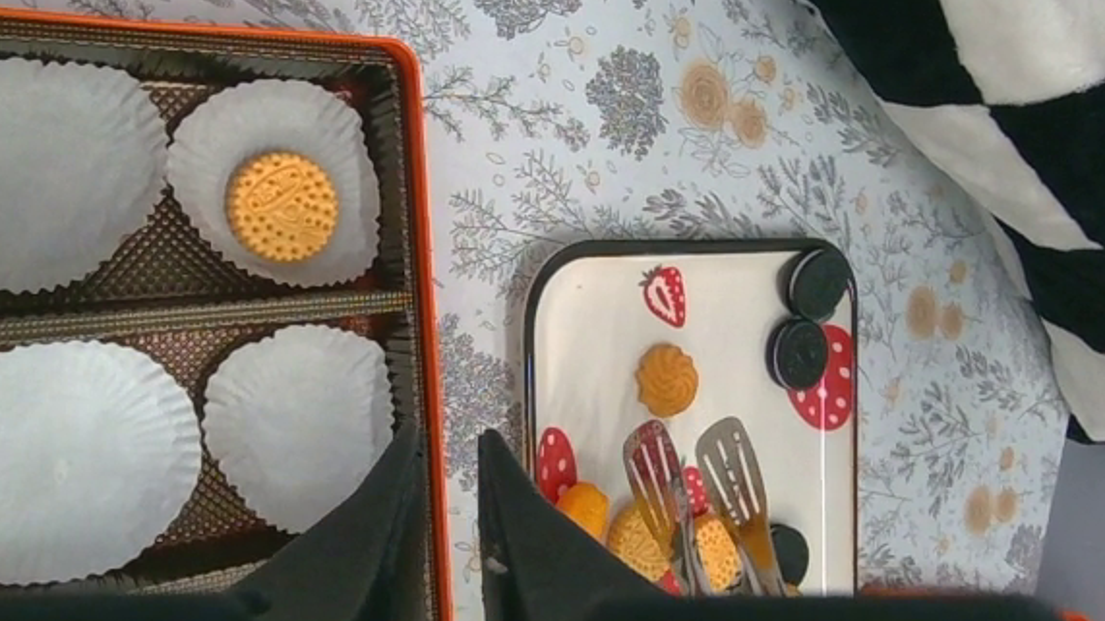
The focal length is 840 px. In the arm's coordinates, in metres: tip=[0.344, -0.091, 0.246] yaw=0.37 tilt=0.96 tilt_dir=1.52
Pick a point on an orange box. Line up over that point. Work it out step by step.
Orange box: at (169, 304)
Spot straight below the gripper: (184, 365)
Offset right in the picture: about -0.007 m
Offset up in the picture: about 0.025 m
Picture right, in the arm's axes = (cos(yaw), sin(yaw)) = (cos(0.37), sin(0.37)) = (0.932, 0.362)
Picture up, in the arm's axes = (-sin(yaw), cos(yaw)) = (-0.362, 0.932)
Move = offset right * picture right + offset up * picture up = -0.007 * (0.932, 0.362) + 0.025 * (-0.362, 0.932) = (-0.016, 0.021) m
Target = tip + move = (0.344, -0.091) + (-0.016, 0.021) = (0.328, -0.070) m
Length of the move = sqrt((-0.016)^2 + 0.021^2) = 0.026 m
Lined up before moving (within 0.02 m)? 0.026 >= 0.02, so no
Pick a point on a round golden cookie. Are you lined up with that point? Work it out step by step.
Round golden cookie: at (283, 198)
Spot straight below the gripper: (184, 365)
Offset right in the picture: about 0.040 m
Offset up in the picture: about 0.071 m
Picture right, in the arm's axes = (cos(yaw), sin(yaw)) = (cos(0.37), sin(0.37)) = (0.932, 0.362)
Picture up, in the arm's axes = (-sin(yaw), cos(yaw)) = (-0.362, 0.932)
Move = offset right * picture right + offset up * picture up = 0.040 * (0.932, 0.362) + 0.071 * (-0.362, 0.932) = (0.012, 0.081) m
Target = tip + move = (0.344, -0.091) + (0.012, 0.081) = (0.356, -0.010) m
Length of the move = sqrt(0.012^2 + 0.081^2) = 0.082 m
Lined up (within 0.02 m)? 0.082 >= 0.02, so no
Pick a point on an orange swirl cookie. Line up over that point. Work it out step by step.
Orange swirl cookie: at (664, 374)
Spot straight below the gripper: (184, 365)
Offset right in the picture: about 0.266 m
Offset up in the picture: about -0.013 m
Picture right, in the arm's axes = (cos(yaw), sin(yaw)) = (cos(0.37), sin(0.37)) = (0.932, 0.362)
Picture up, in the arm's axes = (-sin(yaw), cos(yaw)) = (-0.362, 0.932)
Move = offset right * picture right + offset up * picture up = 0.266 * (0.932, 0.362) + (-0.013) * (-0.362, 0.932) = (0.253, 0.084) m
Target = tip + move = (0.344, -0.091) + (0.253, 0.084) = (0.597, -0.007) m
Length of the move = sqrt(0.253^2 + 0.084^2) = 0.267 m
Lined up before moving (within 0.02 m)? 0.267 >= 0.02, so no
